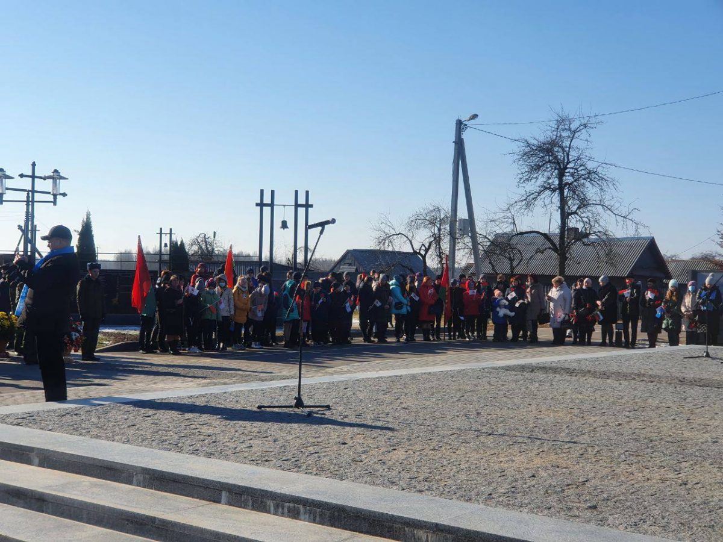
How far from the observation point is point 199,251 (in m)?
71.9

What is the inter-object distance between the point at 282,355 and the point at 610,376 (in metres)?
7.21

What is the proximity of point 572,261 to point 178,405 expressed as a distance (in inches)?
2332

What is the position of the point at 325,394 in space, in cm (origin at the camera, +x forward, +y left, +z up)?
(1059, 47, -158)

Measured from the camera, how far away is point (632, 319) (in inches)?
790

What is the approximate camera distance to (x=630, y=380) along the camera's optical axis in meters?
12.5

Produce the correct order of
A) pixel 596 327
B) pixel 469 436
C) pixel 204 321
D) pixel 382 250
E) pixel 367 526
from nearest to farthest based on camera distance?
pixel 367 526 → pixel 469 436 → pixel 204 321 → pixel 596 327 → pixel 382 250

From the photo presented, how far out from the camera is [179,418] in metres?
8.52

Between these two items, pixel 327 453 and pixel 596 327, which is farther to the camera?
pixel 596 327

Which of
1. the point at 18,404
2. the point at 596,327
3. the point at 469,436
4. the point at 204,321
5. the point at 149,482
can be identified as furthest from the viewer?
the point at 596,327

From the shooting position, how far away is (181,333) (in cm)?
1777

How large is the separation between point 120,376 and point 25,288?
8.39 ft

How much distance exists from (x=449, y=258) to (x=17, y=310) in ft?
52.5

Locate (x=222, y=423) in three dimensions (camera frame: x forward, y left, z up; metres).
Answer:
(8.27, 1.39, -1.53)

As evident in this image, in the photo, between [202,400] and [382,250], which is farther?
[382,250]

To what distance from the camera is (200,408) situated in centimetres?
927

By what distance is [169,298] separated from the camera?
17.3 meters

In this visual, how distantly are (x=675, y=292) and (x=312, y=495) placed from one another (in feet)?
53.2

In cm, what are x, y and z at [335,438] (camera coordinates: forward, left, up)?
(752, 23, -152)

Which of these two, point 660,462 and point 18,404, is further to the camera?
point 18,404

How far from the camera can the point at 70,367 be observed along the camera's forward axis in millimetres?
14547

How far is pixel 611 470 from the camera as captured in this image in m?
6.33

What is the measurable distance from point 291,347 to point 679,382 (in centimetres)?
962
